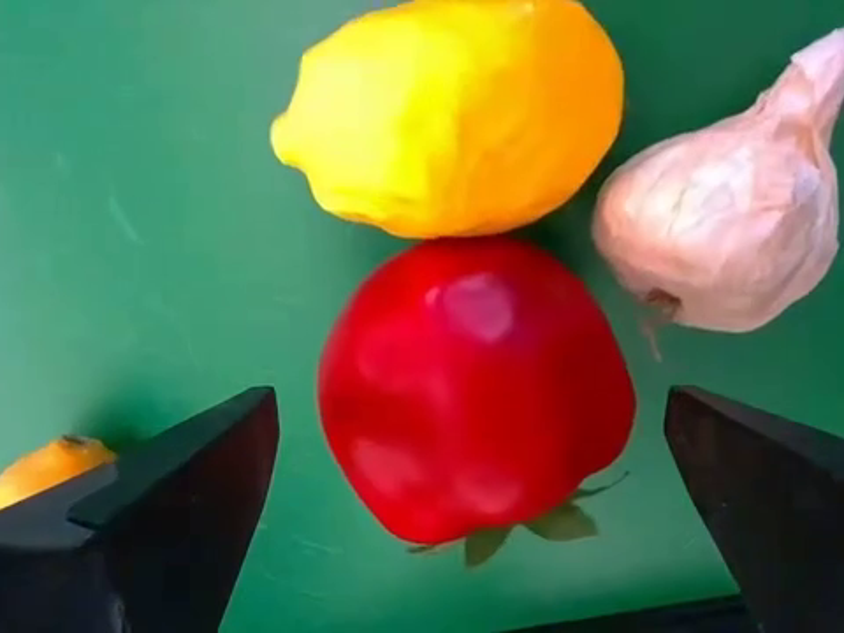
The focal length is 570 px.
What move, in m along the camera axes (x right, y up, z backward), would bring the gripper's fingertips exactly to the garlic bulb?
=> (0.046, 0.036, 0.002)
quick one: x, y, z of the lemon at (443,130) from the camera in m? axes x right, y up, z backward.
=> (0.004, 0.033, -0.099)
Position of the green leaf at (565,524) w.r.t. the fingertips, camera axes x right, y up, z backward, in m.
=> (0.038, -0.048, -0.079)
